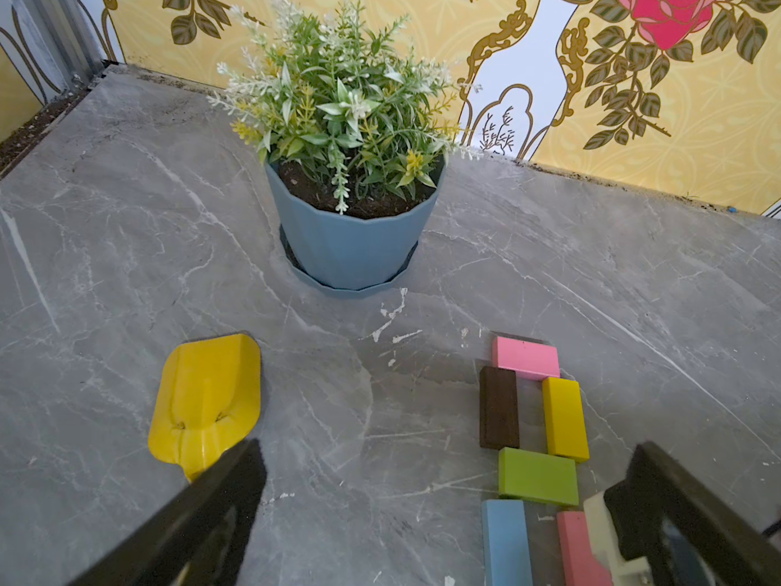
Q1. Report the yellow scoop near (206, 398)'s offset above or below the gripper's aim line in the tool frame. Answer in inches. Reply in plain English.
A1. The TCP, moving up or down in the end effector's frame to center on the yellow scoop near (206, 398), needs to go 4.4 inches down.

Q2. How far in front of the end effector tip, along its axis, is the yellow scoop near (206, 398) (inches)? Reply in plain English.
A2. The fingertips would draw level with the yellow scoop near (206, 398) after a forward move of 4.8 inches.

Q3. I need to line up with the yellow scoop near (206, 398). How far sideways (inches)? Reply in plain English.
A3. The side offset from the fingertips to the yellow scoop near (206, 398) works out to 6.2 inches left.

